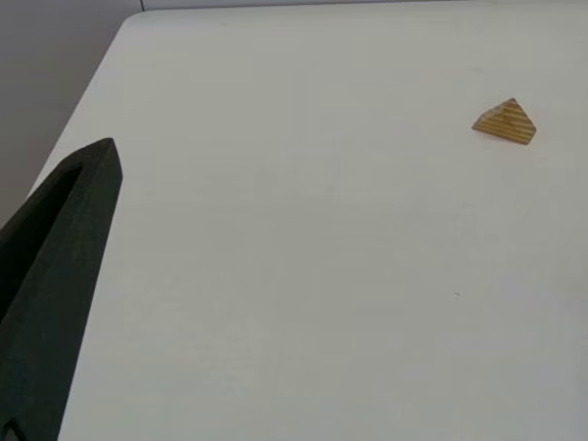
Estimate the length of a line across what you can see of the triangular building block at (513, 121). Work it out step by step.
Actual size ≈ 4.3 cm
Edges: (485, 112), (536, 128)
Apparent size = √((536 − 485)² + (128 − 112)²) = 53 px
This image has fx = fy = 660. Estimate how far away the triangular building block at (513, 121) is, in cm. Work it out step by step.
Depth = focal length × actual size / apparent size = 660 × 4.3 / 53 = 53.5 cm
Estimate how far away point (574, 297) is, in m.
0.408
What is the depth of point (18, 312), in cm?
8.1
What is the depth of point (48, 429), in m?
0.085
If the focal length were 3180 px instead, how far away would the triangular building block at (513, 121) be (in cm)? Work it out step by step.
Depth = focal length × actual size / apparent size = 3180 × 4.3 / 53 = 258.0 cm
